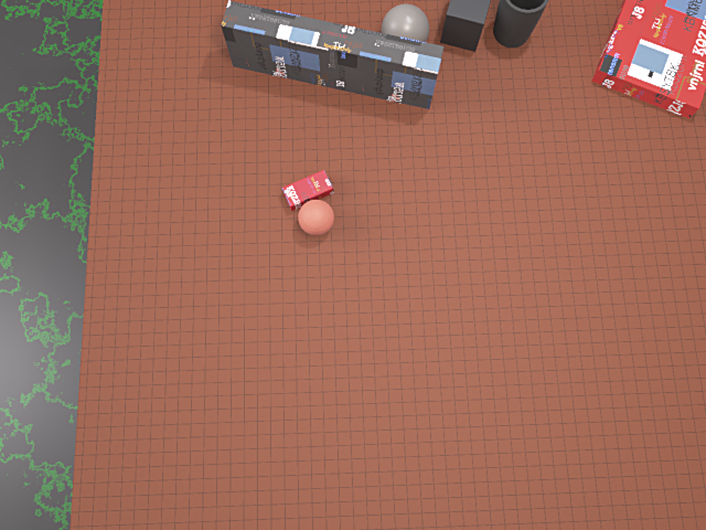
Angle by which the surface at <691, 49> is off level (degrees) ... 0
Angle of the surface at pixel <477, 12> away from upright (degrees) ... 90
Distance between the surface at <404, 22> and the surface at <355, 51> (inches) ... 3.3
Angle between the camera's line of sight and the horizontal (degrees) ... 75
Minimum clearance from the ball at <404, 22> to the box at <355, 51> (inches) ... 0.8
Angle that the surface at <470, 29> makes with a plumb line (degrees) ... 0
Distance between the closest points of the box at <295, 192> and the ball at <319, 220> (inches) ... 0.2
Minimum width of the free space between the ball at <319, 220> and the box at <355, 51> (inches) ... 5.9
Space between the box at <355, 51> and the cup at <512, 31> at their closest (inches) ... 3.7
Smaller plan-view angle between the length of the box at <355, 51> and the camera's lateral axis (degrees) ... 13
